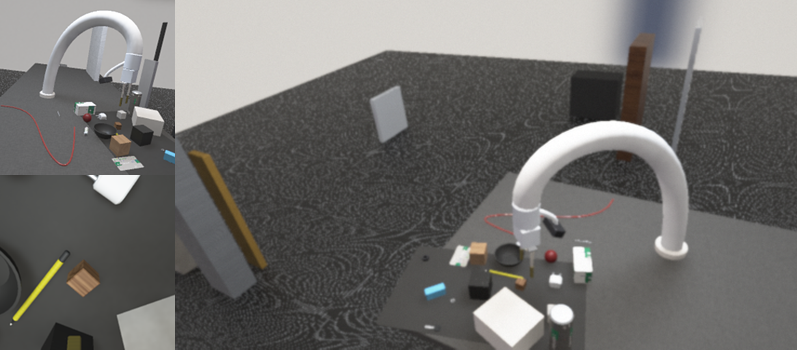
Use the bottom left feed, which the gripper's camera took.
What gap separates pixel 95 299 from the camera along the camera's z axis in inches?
8.61

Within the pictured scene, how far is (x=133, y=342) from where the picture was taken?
0.598ft

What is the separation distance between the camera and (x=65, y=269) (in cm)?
20.2

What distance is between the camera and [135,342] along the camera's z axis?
0.181 m

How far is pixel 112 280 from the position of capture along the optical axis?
208 mm

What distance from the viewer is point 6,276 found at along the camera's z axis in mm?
200

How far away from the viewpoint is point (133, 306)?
0.735 feet

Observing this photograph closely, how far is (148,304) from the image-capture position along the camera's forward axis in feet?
0.723
